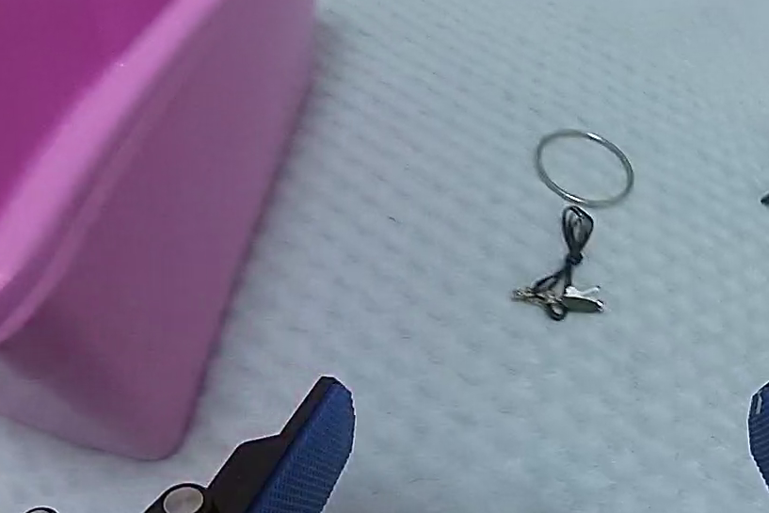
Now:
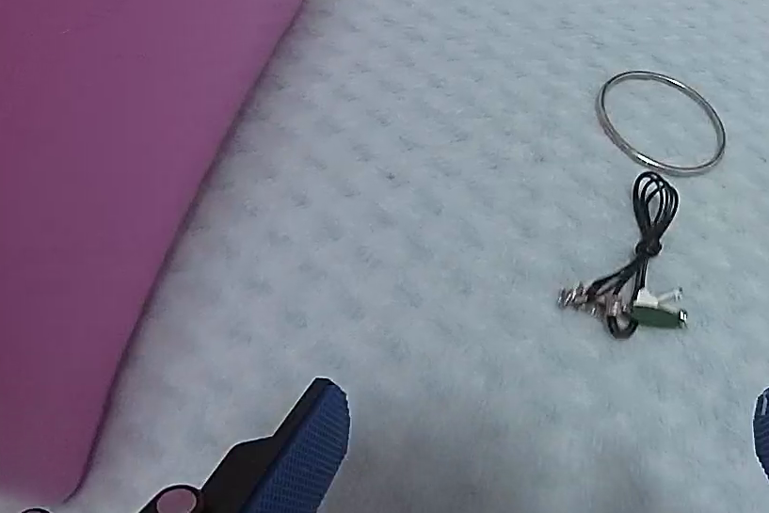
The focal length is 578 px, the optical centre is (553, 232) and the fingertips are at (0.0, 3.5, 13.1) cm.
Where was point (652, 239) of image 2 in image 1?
[575, 252]
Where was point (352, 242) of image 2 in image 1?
[369, 266]
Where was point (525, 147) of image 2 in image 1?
[484, 193]
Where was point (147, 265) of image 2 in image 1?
[219, 290]
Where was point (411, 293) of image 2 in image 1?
[413, 298]
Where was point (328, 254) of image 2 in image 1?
[352, 276]
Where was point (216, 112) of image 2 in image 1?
[257, 178]
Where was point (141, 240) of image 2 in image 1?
[211, 271]
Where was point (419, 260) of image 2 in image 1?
[417, 274]
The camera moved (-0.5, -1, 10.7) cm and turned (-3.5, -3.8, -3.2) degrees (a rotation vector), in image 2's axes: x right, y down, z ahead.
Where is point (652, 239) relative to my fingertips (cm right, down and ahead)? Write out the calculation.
In image 1: (575, 252)
Lens distortion: small
Corrected for the turn = (575, 252) rotated by (3.5, 3.8, 3.2) degrees = (613, 219)
Shift in x = 613 - 652 = -39 px
Pixels from centre = 613 - 553 = 60 px
Depth = (focal length × move right - pixels from centre × move ahead) / shift = (578 × (-0.5) - 60 × 10.7) / (-39) = (-289 - 642) / (-39) = -931 / (-39) = 23.9 cm
Right of the camera = (x - centre x) × depth / focal length = (652 - 553) × 23.9 / 578 = 4.1 cm
Down from the camera = (y - centre y) × depth / focal length = (239 - 232) × 23.9 / 578 = 0.3 cm
From the fingertips = (right, down, depth) - fingertips = (4.1, 0.3, 23.9) - (0.0, 3.5, 13.1) = (4.1, -3.2, 10.8) cm
Is that point where the fingertips would close? no
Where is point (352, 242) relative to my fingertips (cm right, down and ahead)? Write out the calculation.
In image 1: (369, 266)
Lens distortion: small
Corrected for the turn = (369, 266) rotated by (3.5, 3.8, 3.2) degrees = (410, 221)
Shift in x = 410 - 352 = 58 px
Pixels from centre = 410 - 553 = -143 px
Depth = (focal length × move right - pixels from centre × move ahead) / shift = (578 × (-0.5) - (-143) × 10.7) / 58 = (-289 - (-1530.1)) / 58 = 1241.1 / 58 = 21.4 cm
Right of the camera ≈ -7.8 cm
Down from the camera ≈ 0.4 cm
From the fingertips = (right, down, depth) - fingertips = (-7.8, 0.4, 21.4) - (0.0, 3.5, 13.1) = (-7.8, -3.1, 8.3) cm
Is that point where the fingertips would close? no
